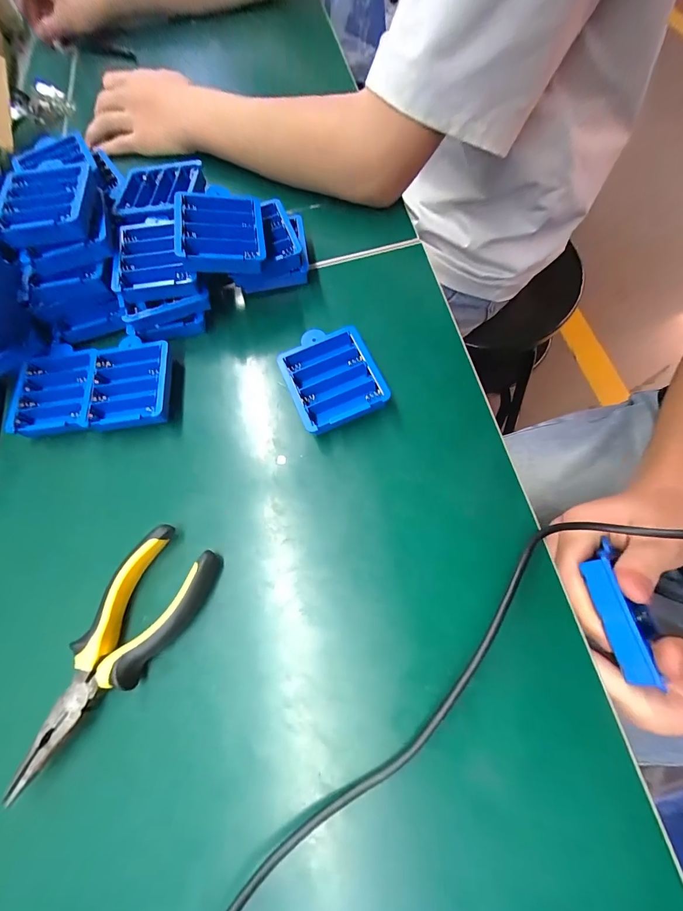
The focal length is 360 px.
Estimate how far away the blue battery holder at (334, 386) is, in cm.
26.3
